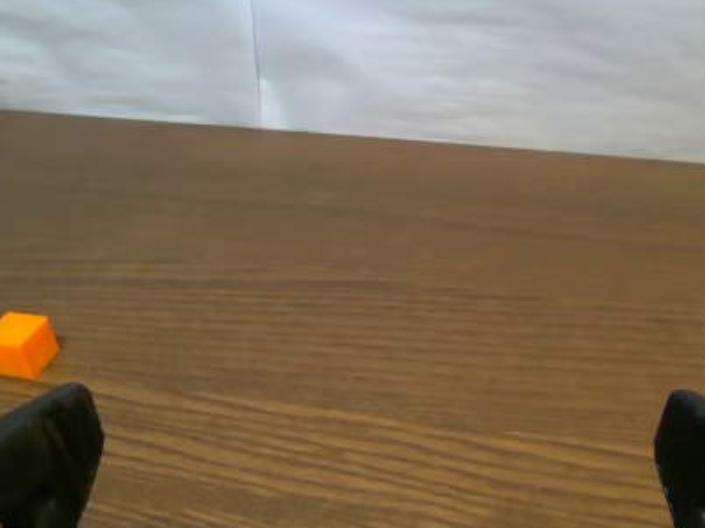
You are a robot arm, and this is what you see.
(1) Sideways distance, fingertips to the orange cube at pixel column 18, row 344 in inches? No need to be exact.
Solution: 8 inches left
(2) Robot, how far forward along the gripper's pointing direction is the orange cube at pixel column 18, row 344 from your fingertips in inches? No need to be exact.
Solution: 7 inches
